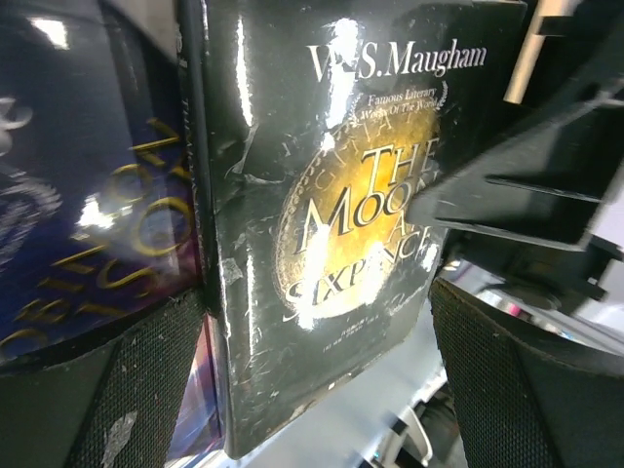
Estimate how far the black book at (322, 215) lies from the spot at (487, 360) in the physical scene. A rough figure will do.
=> Measured in 3D, the distance from the spot at (487, 360) to the black book at (322, 215) is 3 inches.
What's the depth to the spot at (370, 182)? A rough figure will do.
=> The photo places the spot at (370, 182) at a depth of 6 inches.
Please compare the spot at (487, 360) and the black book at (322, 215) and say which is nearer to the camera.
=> Depth-wise, of the spot at (487, 360) and the black book at (322, 215), the nearer is the spot at (487, 360).
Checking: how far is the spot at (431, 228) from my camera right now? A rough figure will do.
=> In this image, the depth of the spot at (431, 228) is roughly 8 inches.
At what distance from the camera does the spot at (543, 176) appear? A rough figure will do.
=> The z-distance from the camera to the spot at (543, 176) is 6 inches.
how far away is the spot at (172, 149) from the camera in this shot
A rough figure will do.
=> From the viewpoint of this photo, the spot at (172, 149) is 4 inches away.
